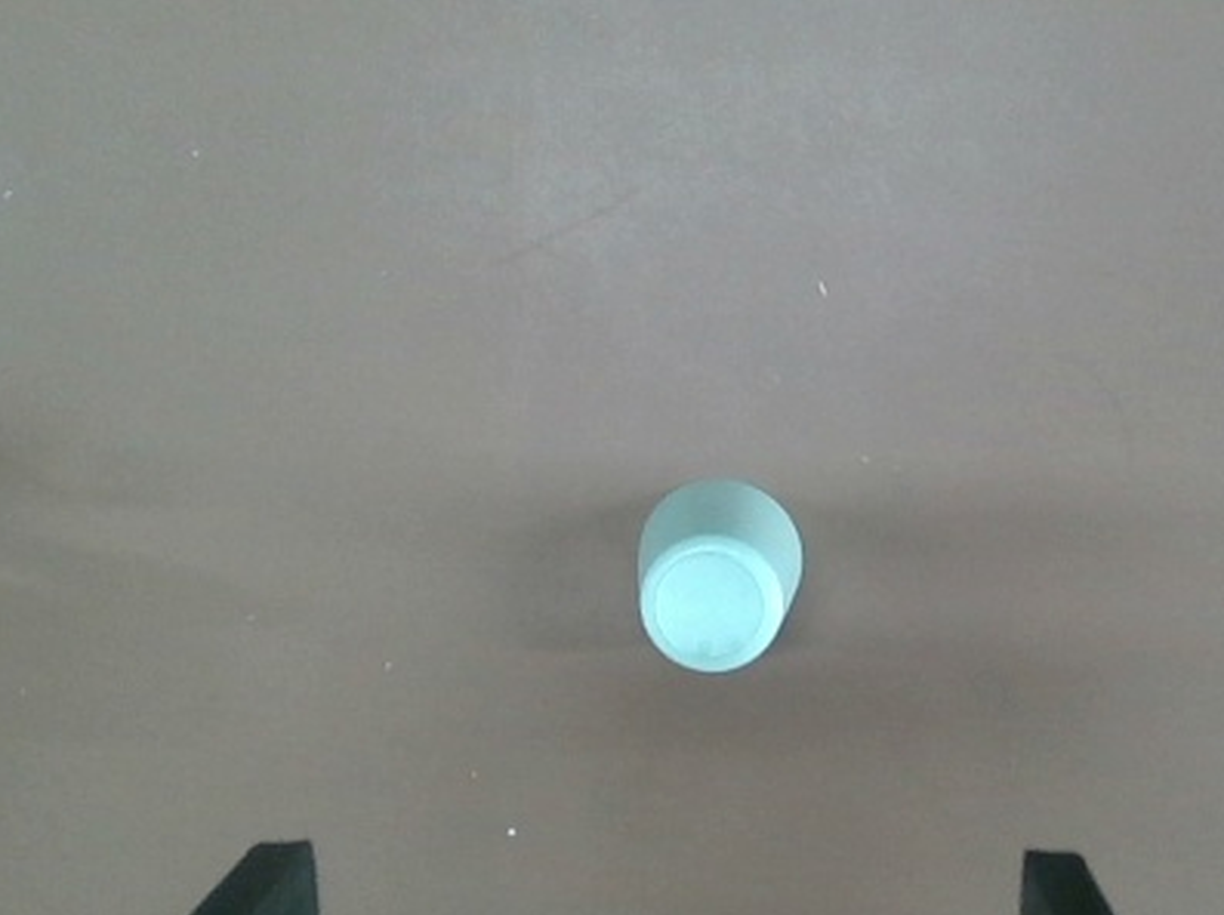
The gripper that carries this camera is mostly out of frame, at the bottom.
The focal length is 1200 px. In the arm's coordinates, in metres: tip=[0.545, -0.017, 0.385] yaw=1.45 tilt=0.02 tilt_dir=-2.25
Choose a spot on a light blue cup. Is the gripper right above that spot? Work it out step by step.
Light blue cup: pixel (722, 546)
Spot straight below the gripper: (743, 493)
Error right in the image: about -0.007 m
Error up in the image: about -0.012 m
Image right, in the arm's axes = (cos(yaw), sin(yaw)) = (cos(1.45), sin(1.45)) = (0.121, 0.993)
Image up, in the arm's axes = (-sin(yaw), cos(yaw)) = (-0.993, 0.121)
Move = error right * image right + error up * image up = -0.007 * (0.121, 0.993) + (-0.012) * (-0.993, 0.121) = (0.011, -0.008) m
Goal = tip + move = (0.545, -0.017) + (0.011, -0.008) = (0.556, -0.025) m
Length of the move = sqrt(0.011^2 + (-0.008)^2) = 0.014 m
Lined up (within 0.02 m)? 0.014 < 0.02, so yes
